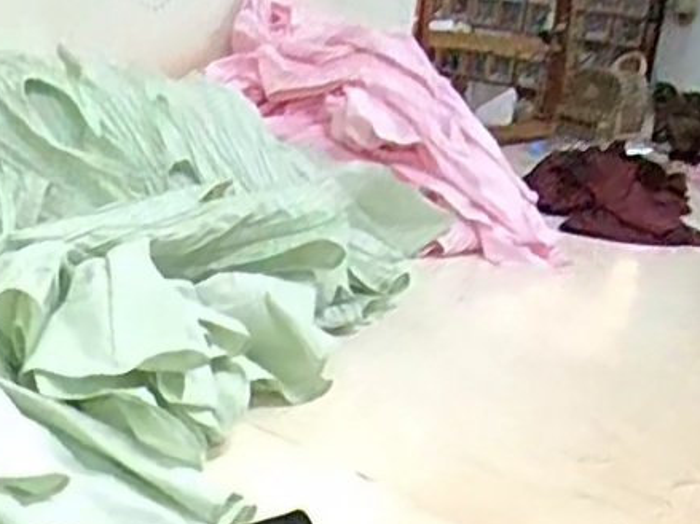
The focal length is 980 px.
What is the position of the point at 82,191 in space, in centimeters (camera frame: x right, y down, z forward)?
(-28.2, -7.4, 102.1)

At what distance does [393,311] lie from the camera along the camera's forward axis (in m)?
1.221

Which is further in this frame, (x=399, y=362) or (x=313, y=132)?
(x=313, y=132)

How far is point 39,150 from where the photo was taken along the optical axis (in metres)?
1.039

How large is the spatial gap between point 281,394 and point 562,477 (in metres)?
0.264

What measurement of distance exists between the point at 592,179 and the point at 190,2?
2.755 feet

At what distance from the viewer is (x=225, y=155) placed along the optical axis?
1209 mm

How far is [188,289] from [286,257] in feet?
0.635

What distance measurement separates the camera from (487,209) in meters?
1.505

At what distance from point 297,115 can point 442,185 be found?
25.6 centimetres

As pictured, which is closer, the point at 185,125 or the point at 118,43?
the point at 185,125

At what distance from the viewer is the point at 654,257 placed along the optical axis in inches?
59.64

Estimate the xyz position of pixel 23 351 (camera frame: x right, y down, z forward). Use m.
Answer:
(-0.248, 0.068, 0.735)

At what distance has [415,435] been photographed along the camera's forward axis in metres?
0.901

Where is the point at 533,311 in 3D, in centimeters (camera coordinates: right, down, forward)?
(23.1, 6.2, 123.2)

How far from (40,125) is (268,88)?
57.2 cm

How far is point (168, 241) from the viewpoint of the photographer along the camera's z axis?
0.940 meters

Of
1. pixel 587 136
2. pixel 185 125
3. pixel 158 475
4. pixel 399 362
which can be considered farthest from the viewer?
pixel 587 136

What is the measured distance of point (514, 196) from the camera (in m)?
1.531

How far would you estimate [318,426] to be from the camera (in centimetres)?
90.4

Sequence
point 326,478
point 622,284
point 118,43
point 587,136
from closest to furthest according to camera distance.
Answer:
point 326,478 → point 622,284 → point 118,43 → point 587,136

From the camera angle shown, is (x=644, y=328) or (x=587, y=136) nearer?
(x=644, y=328)

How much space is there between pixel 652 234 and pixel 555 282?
0.476m
